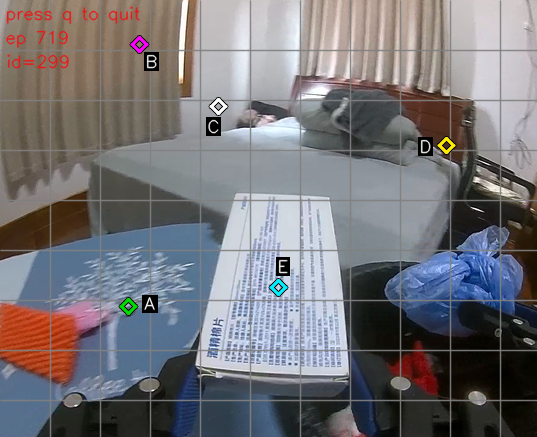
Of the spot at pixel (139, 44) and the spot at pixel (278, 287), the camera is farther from the spot at pixel (139, 44).
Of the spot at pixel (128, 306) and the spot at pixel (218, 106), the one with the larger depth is the spot at pixel (218, 106).
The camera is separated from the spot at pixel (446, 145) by 1.85 m.
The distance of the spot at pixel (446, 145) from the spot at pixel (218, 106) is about 2.17 m.
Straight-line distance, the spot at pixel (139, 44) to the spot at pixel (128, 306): 2.24 m.
